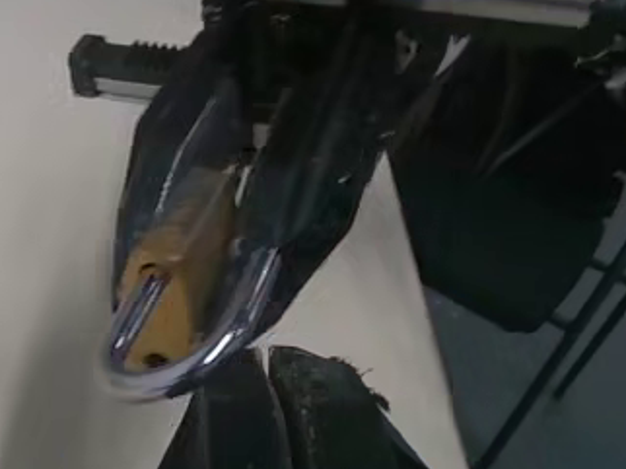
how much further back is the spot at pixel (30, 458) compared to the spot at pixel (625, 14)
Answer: It's 4.3 centimeters deeper.
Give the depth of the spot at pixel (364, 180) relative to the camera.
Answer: 12.7 centimeters, roughly.
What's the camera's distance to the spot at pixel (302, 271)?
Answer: It's roughly 10.9 centimeters from the lens.
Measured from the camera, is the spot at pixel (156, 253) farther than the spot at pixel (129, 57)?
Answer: No
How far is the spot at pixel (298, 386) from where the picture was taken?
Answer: It's 8.2 centimeters away.
